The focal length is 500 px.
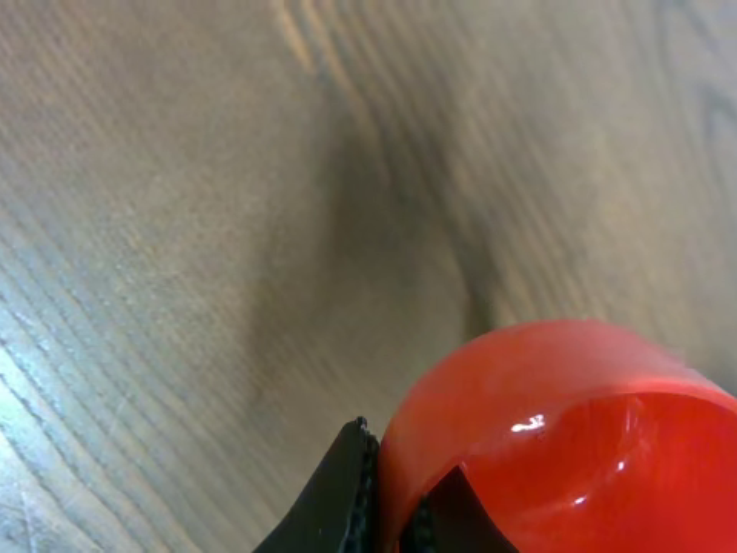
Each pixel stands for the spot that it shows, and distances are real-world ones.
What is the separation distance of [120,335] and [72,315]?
1.7cm

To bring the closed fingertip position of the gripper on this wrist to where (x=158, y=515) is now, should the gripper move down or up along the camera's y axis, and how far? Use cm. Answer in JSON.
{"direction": "down", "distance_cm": 5.7}

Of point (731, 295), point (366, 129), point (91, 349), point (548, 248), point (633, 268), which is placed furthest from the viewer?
point (731, 295)

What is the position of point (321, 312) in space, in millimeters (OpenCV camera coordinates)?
(-20, 16, 221)

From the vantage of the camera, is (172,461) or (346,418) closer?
(172,461)

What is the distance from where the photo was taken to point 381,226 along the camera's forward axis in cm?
23.4

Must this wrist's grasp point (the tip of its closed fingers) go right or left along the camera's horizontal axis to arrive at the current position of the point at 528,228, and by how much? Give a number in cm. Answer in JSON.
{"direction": "right", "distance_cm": 8.4}

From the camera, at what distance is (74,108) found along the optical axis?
18.6 cm

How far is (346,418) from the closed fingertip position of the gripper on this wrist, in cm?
13.3

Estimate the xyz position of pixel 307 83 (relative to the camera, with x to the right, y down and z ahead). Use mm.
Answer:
(-27, -85, 222)

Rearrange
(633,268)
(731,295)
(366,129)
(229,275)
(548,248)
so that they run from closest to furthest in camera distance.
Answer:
1. (229,275)
2. (366,129)
3. (548,248)
4. (633,268)
5. (731,295)

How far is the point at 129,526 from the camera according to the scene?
189 millimetres

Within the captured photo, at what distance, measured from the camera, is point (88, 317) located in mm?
186

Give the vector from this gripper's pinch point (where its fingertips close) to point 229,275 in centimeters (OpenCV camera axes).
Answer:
(-6.0, -3.4, 11.1)

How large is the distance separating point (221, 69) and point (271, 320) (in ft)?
0.345

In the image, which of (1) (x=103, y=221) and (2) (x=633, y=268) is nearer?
(1) (x=103, y=221)

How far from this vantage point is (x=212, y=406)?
202 mm

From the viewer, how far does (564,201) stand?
0.918 feet

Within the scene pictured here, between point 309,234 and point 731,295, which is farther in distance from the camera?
point 731,295

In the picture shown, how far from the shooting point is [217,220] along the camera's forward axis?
0.205 metres

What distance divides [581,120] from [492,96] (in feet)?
0.213

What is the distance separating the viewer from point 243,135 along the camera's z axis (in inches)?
8.28

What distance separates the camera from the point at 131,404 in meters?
0.191

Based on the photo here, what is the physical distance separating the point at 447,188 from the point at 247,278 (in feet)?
0.353

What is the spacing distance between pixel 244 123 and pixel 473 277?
13.0 centimetres

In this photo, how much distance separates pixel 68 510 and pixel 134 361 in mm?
56

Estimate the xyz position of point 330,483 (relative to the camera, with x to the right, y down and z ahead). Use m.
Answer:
(-0.005, 0.029, 0.070)
